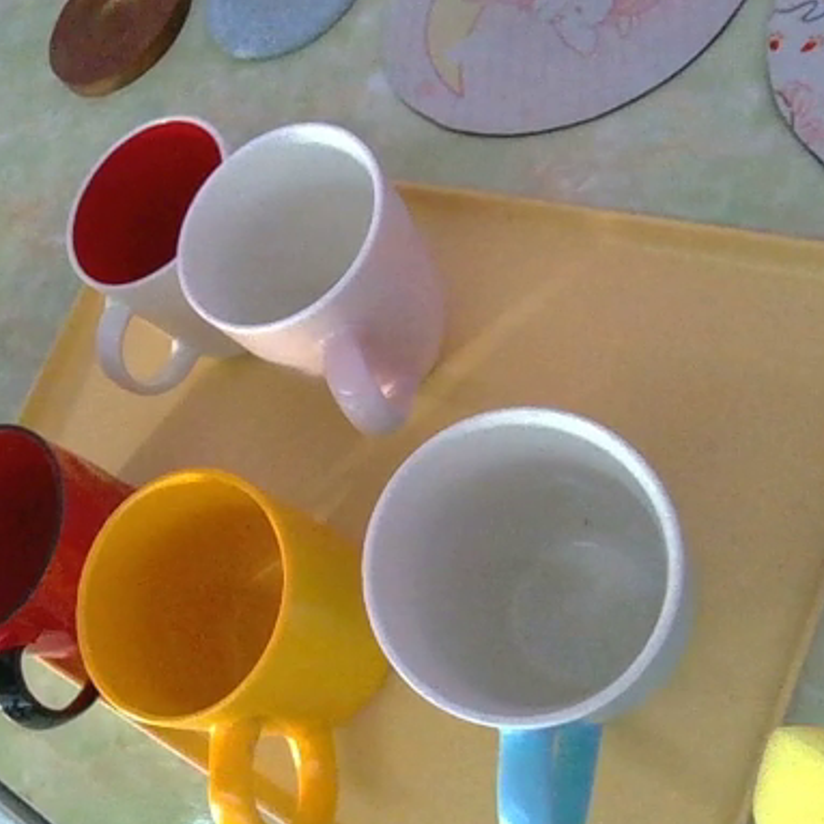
- What distance is the red cup @ <9, 510> from the camera at in centimetres? No need to be exact. Format: JSON
- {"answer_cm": 37}
- How much more must the gripper move forward for its fingers to be level with the yellow tray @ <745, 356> in centimetres? No need to be exact. Format: JSON
- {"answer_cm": 22}
- Sideways adjustment for the red cup @ <9, 510> in centimetres? No need to be exact. Format: JSON Positive means right.
- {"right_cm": -14}
- Give the lateral move that would center the gripper on the yellow tray. I need it in centimetres. No need to be exact. Format: JSON Use signs: + is right.
- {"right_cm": 15}
